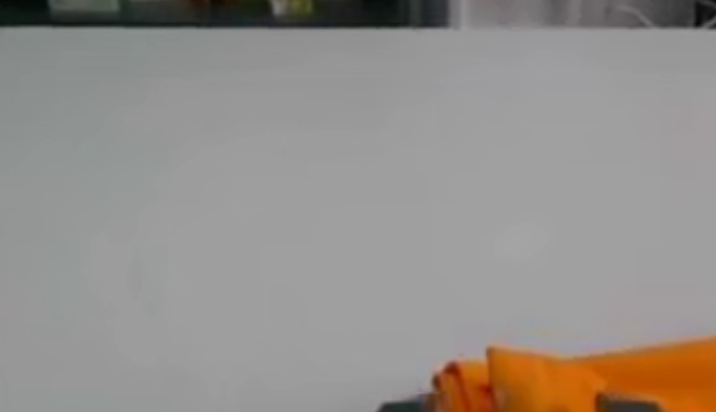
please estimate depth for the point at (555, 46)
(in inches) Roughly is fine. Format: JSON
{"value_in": 23}
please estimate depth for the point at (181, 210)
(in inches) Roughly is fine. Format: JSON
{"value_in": 16}
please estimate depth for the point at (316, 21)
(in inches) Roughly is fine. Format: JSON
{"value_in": 64}
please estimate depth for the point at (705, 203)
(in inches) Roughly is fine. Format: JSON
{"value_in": 15}
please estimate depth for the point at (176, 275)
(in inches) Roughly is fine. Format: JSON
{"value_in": 14}
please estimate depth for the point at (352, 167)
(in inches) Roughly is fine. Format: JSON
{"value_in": 17}
